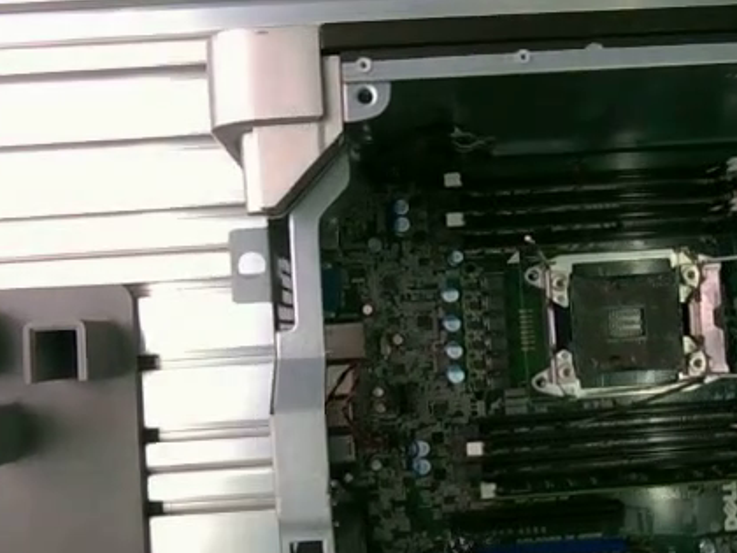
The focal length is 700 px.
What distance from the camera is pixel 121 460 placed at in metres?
0.371

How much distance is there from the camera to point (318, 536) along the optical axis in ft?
0.677

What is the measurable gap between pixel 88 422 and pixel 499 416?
0.218 meters

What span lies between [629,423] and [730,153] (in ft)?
0.506

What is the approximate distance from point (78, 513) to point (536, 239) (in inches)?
11.15

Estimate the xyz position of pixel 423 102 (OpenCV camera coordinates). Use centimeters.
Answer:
(2.0, -6.1, 24.6)

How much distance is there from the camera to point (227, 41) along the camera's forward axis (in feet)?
0.720

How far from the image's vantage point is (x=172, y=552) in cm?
37.2

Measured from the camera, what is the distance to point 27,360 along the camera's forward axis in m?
0.336

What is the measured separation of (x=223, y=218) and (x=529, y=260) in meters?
0.167

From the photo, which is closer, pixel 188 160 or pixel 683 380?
pixel 683 380

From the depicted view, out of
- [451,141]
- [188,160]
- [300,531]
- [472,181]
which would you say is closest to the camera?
[300,531]

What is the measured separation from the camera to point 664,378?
0.356m

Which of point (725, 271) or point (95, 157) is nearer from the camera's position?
point (725, 271)

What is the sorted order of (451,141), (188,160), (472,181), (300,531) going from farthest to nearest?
1. (188,160)
2. (472,181)
3. (451,141)
4. (300,531)

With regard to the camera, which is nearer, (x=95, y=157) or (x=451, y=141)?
(x=451, y=141)

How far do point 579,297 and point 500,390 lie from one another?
0.064m

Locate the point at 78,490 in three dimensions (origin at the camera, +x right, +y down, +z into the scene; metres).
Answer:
(-0.155, 0.114, 0.370)

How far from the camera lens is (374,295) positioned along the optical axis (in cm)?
36.3

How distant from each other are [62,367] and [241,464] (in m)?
0.105

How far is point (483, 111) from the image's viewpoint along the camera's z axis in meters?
0.269

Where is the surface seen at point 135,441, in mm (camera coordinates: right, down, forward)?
(-124, 88, 372)

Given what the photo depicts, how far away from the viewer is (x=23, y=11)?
39.6cm
